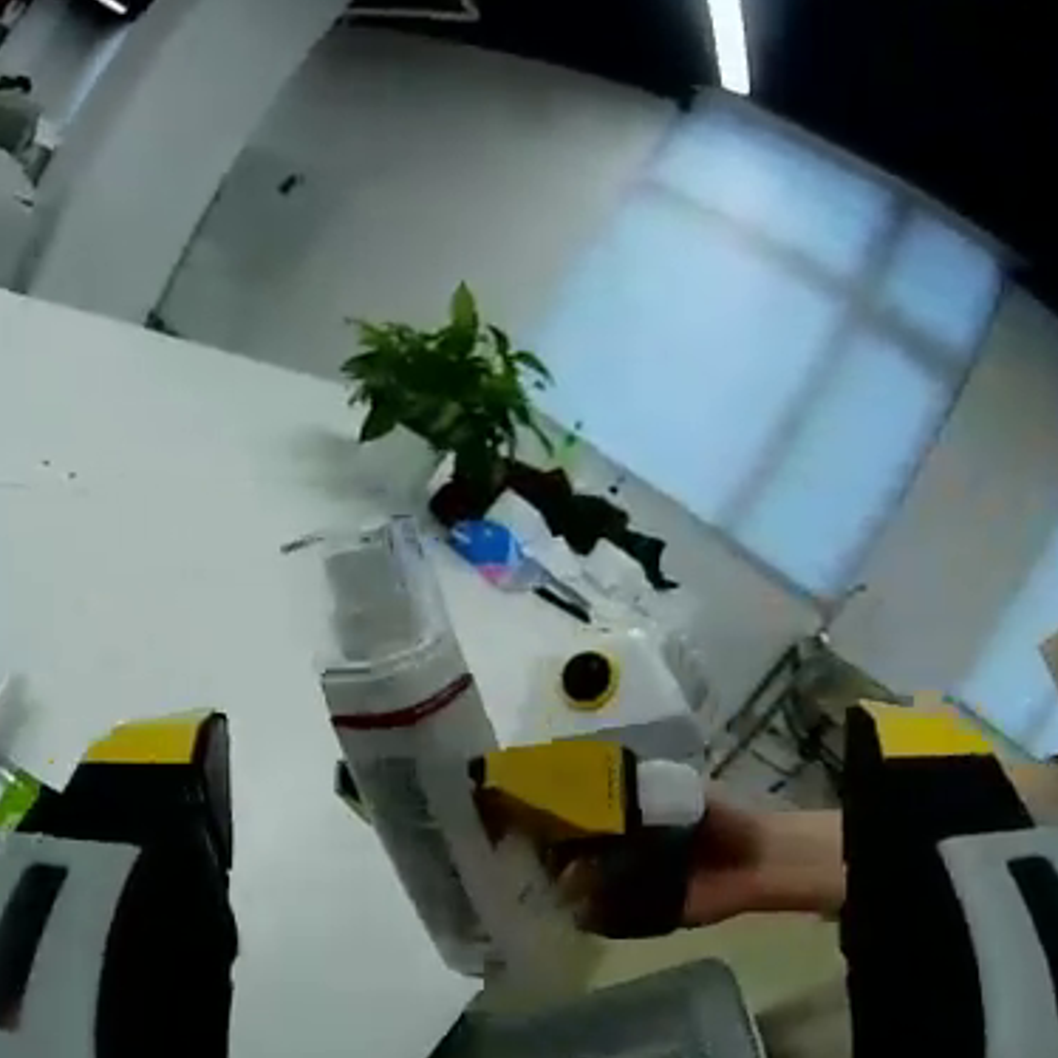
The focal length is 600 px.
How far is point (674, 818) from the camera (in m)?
0.15
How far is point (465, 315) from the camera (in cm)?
105.7
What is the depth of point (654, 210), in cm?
226.0
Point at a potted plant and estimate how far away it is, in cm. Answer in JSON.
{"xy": [445, 383], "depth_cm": 99.9}
